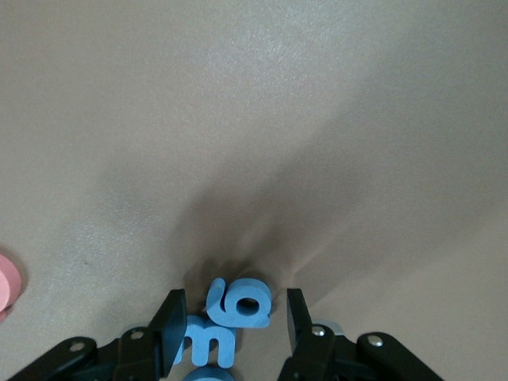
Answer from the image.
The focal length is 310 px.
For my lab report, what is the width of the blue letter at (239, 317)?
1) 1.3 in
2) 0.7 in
1) 1.3 in

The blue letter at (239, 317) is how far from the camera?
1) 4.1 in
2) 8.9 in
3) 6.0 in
3) 6.0 in

